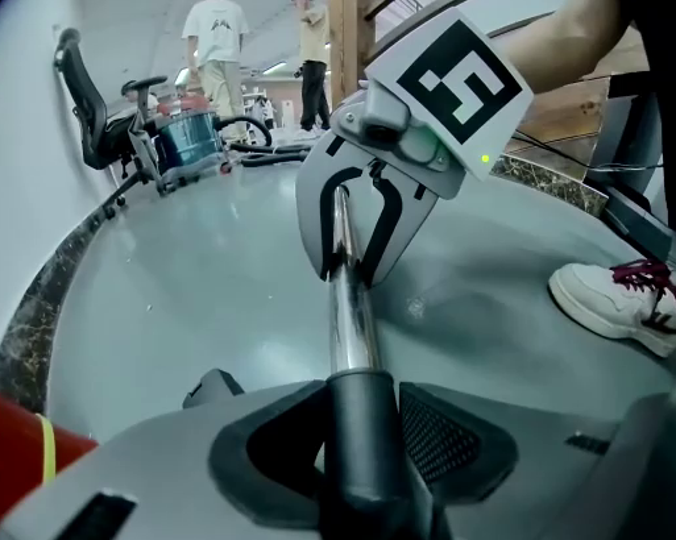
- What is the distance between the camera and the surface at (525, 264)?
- Roughly 0.233 metres
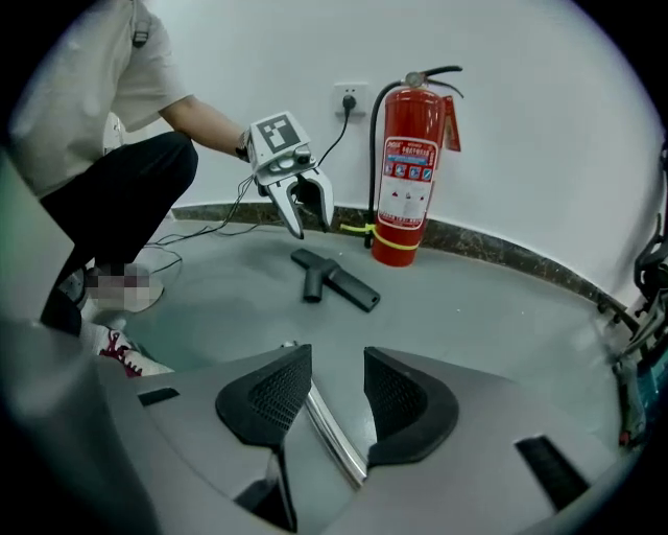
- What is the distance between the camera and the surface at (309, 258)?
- Roughly 0.405 metres
